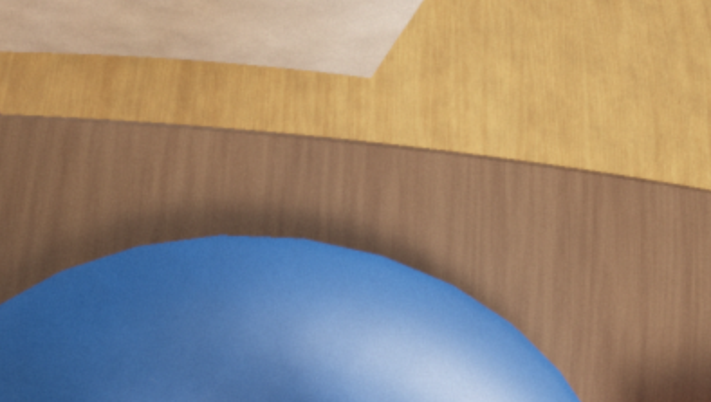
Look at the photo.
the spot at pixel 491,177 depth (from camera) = 0.185 m
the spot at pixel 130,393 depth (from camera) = 0.142 m
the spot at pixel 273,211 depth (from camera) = 0.168 m
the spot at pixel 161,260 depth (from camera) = 0.143 m
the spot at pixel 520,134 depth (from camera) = 1.090 m
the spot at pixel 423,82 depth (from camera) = 1.063 m
